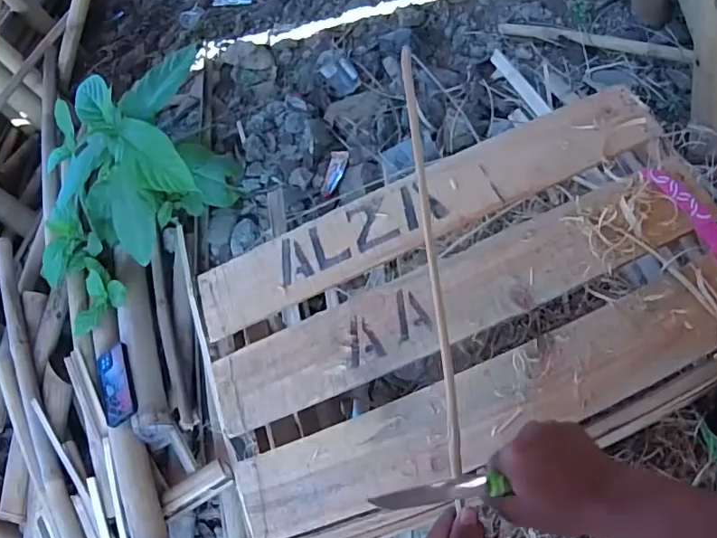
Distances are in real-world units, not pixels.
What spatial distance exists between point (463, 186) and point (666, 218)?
0.231m

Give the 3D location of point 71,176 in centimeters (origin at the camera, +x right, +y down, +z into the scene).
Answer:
(-65.5, -21.7, 113.8)

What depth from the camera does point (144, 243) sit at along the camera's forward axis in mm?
1062

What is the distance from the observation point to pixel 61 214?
1126 mm

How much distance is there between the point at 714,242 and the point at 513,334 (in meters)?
0.412

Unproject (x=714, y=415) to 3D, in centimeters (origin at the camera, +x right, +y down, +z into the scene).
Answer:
(51.0, 20.6, 65.7)

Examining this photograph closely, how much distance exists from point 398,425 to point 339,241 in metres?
0.227

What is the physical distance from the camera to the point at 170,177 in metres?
1.012

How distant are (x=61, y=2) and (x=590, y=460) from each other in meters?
2.610

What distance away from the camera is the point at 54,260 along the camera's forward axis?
3.741 feet

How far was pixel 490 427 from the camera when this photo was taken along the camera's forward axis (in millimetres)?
498

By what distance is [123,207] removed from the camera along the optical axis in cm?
106.8

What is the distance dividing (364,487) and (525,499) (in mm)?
201

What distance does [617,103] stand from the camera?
60.6cm

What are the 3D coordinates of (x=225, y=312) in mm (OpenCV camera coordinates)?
(-158, 51, 645)

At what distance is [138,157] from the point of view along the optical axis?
100.7cm

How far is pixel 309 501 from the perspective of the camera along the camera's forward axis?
1.712 ft
